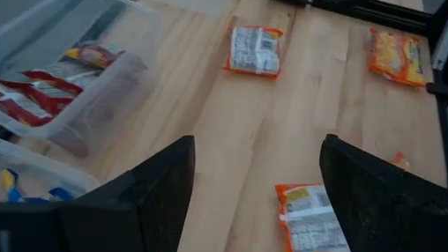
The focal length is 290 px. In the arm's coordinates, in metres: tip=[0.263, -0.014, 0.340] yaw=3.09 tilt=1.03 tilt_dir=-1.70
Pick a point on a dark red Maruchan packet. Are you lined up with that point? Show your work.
Dark red Maruchan packet: at (3, 97)
Where the gripper would land, going straight down: below the picture
Offset right in the picture: about -0.279 m
Offset up in the picture: about 0.172 m
Picture right, in the arm's axes = (cos(yaw), sin(yaw)) = (cos(3.09), sin(3.09)) = (-0.999, 0.052)
Picture up, in the arm's axes = (-sin(yaw), cos(yaw)) = (-0.052, -0.999)
Move = offset right * picture right + offset up * picture up = -0.279 * (-0.999, 0.052) + 0.172 * (-0.052, -0.999) = (0.270, -0.186) m
New position = tip + move = (0.263, -0.014) + (0.270, -0.186) = (0.533, -0.200) m
Length of the move = sqrt(0.270^2 + (-0.186)^2) = 0.328 m
Lined up (within 0.02 m)? 0.328 >= 0.02, so no
